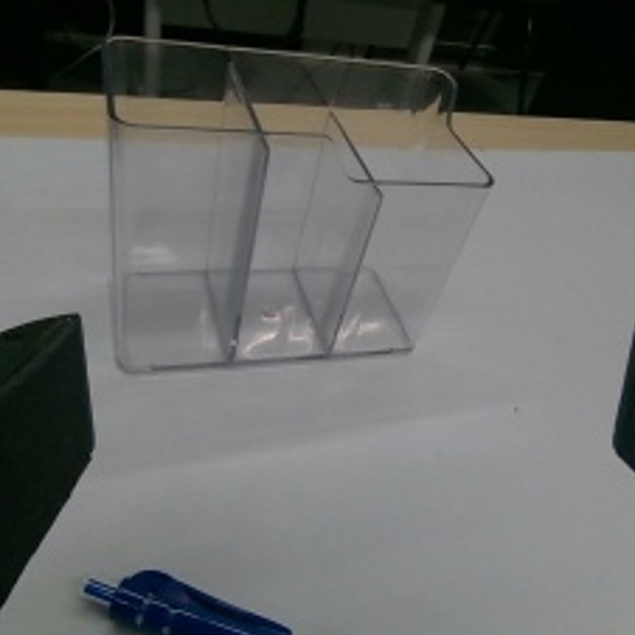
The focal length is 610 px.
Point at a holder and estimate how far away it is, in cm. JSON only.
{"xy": [299, 184], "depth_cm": 20.3}
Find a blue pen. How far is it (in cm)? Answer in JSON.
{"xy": [155, 605], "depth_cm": 16.8}
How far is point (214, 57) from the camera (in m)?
0.226
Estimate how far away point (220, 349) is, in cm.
24.1
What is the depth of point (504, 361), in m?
0.282
